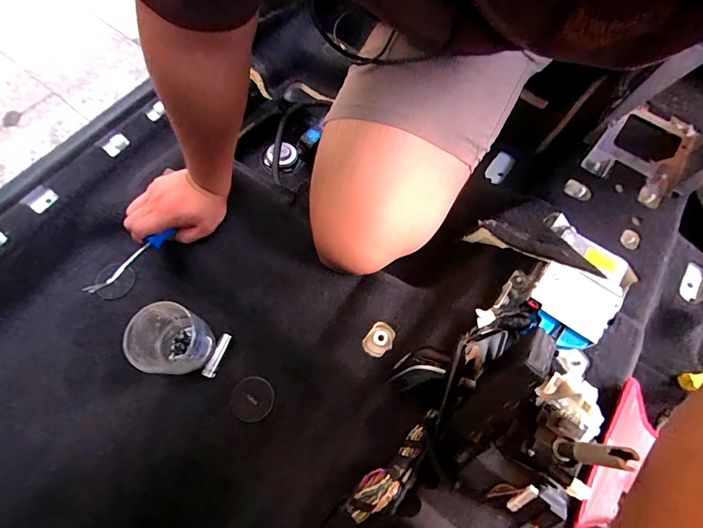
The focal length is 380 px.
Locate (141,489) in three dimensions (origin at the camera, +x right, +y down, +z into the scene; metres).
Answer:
(-0.281, 0.302, 0.509)

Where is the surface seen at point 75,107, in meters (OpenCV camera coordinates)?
(-0.856, -0.485, 1.178)

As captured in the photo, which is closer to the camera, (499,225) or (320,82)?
(499,225)

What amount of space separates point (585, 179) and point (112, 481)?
835 mm

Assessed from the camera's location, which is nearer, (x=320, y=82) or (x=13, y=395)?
(x=13, y=395)

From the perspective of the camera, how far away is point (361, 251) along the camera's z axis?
0.489 meters

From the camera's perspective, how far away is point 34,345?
1.872 feet

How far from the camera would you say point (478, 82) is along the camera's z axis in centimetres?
47.7

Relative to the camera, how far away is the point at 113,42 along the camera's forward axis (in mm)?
1239

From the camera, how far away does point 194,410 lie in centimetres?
54.2

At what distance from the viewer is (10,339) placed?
21.94 inches

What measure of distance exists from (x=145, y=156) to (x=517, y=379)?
64.0 centimetres

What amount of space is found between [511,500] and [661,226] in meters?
0.499

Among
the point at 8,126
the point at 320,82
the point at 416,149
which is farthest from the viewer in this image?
the point at 8,126

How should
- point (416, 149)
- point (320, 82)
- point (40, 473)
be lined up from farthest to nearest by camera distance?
point (320, 82) → point (40, 473) → point (416, 149)

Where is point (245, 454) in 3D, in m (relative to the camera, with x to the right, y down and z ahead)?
(-0.142, 0.256, 0.508)

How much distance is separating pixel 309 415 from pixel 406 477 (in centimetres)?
15.0

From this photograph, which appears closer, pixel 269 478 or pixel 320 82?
pixel 269 478

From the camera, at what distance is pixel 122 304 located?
601mm

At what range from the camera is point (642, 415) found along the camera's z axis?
1.576 ft

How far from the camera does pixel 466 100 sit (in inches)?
18.67

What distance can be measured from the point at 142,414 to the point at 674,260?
84.0 centimetres

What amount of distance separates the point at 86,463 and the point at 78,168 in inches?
17.59
